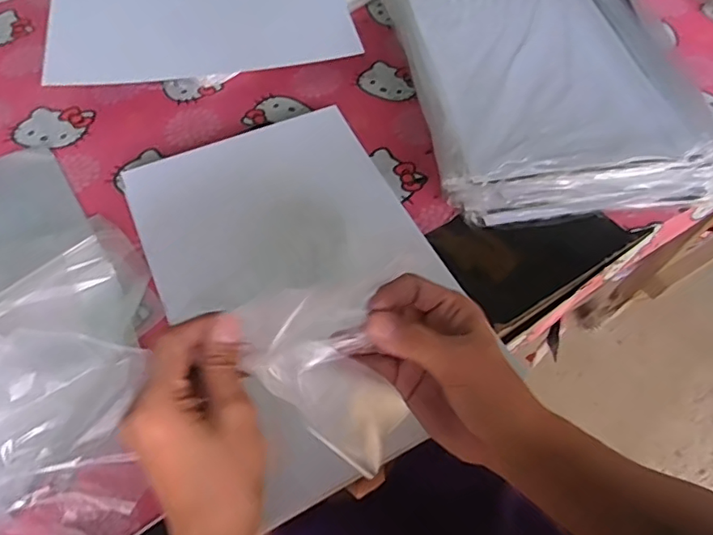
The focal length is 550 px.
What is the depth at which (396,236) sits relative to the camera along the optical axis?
0.561 metres

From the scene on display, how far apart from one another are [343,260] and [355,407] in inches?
8.30

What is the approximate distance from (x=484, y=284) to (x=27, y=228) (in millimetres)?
479

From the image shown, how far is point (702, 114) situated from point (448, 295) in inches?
18.68

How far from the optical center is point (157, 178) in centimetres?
58.2

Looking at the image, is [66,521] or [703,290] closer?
[66,521]

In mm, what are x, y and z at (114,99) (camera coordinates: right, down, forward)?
(-308, -216, 692)

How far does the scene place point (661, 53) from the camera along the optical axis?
668mm

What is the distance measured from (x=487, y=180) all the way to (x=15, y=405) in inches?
18.12

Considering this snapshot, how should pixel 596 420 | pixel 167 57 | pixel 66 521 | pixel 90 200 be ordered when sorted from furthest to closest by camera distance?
pixel 596 420 > pixel 167 57 > pixel 90 200 > pixel 66 521

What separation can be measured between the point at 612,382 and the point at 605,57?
113.4 cm

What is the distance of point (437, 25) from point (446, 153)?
21.5cm

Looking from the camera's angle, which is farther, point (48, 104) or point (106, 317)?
point (48, 104)

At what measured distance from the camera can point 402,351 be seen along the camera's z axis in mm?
318

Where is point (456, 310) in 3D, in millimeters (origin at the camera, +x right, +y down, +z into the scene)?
(63, 25, 345)

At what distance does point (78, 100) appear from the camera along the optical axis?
2.260ft

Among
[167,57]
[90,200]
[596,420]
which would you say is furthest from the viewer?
[596,420]

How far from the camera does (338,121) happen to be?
63.2 centimetres

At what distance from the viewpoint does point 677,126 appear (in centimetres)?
56.8

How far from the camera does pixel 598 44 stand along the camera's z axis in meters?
0.669

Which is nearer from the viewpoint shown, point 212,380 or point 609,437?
point 212,380

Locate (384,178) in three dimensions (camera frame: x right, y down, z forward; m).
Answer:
(0.033, -0.102, 0.607)

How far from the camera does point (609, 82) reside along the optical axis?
627 mm
